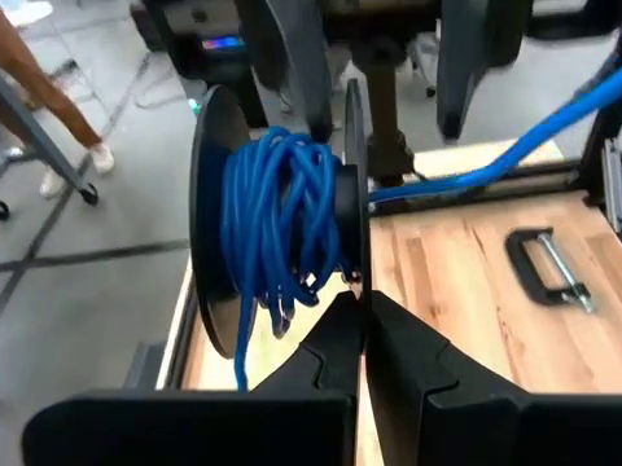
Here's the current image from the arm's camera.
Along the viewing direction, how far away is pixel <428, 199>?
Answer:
That's 77.4 cm.
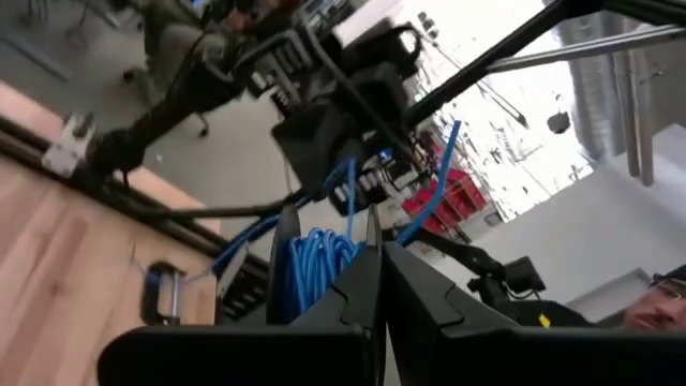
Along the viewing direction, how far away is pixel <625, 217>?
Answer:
That's 306.2 cm.
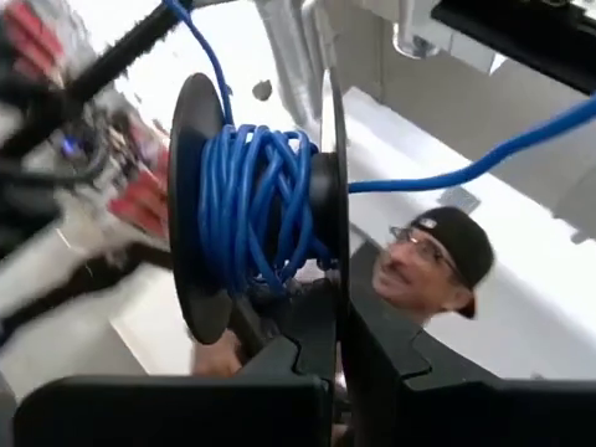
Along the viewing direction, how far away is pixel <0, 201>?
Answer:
That's 18.3 cm.
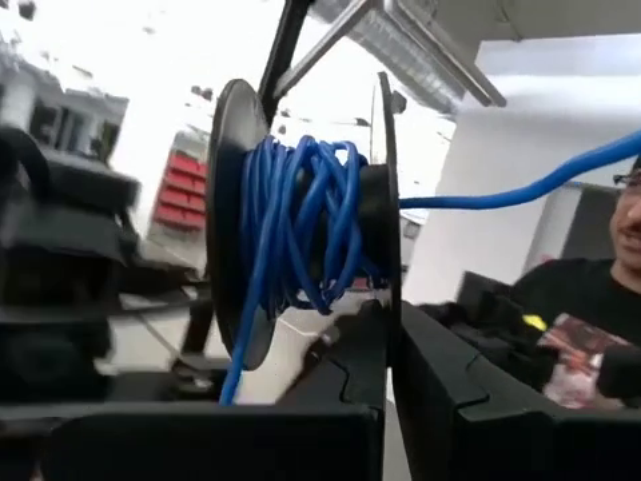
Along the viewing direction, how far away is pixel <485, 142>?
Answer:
That's 351.9 cm.
